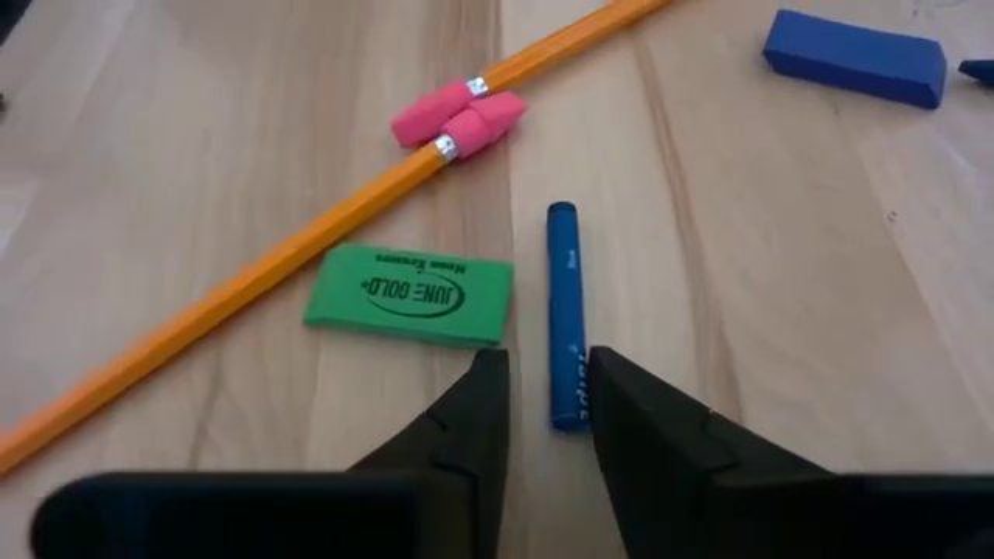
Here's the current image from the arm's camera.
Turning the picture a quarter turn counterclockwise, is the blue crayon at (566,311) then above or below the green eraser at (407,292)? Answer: Above.
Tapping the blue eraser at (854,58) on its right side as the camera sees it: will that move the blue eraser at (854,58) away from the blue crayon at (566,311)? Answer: No.
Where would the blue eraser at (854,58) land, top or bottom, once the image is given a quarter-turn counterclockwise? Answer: Top.
